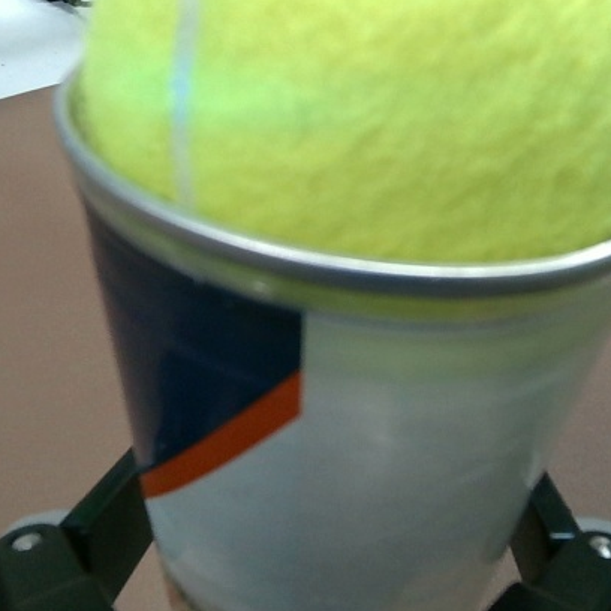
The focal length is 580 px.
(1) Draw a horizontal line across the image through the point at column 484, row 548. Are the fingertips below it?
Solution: no
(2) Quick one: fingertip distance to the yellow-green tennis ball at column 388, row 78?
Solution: approximately 13.1 cm
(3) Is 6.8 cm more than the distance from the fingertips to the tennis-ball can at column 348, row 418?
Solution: no
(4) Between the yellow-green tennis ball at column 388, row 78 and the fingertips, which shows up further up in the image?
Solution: the yellow-green tennis ball at column 388, row 78
